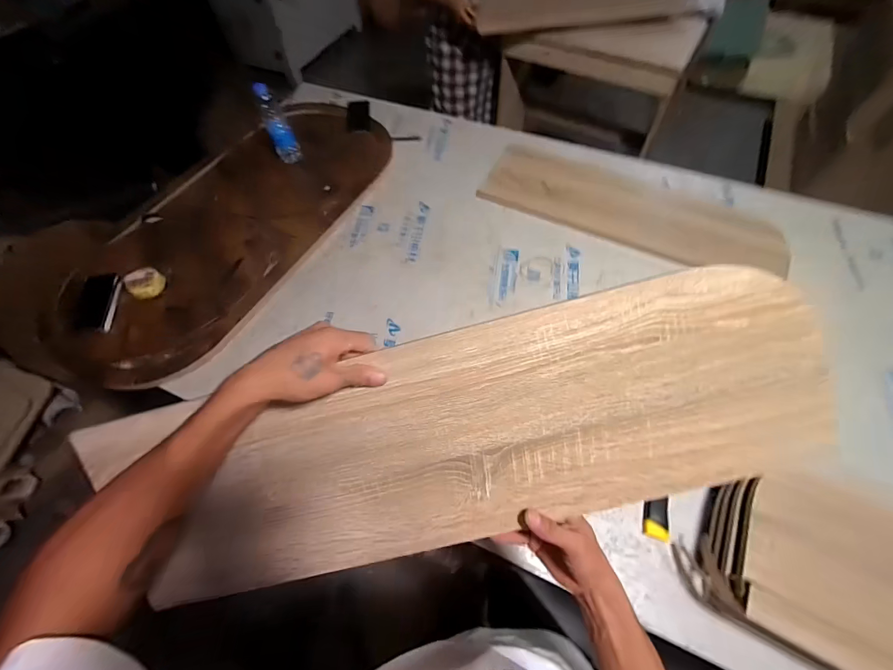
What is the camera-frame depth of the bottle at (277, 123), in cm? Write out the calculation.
Edges: (258, 82), (294, 163)
Physical size across the line of sight: about 25.9 cm
Apparent size = sqrt((294 - 258)^2 + (163 - 82)^2) = 89 px
Focal length: about 380 px
Depth = focal length * physical size / apparent size = 380 * 25.9 / 89 = 110.6 cm
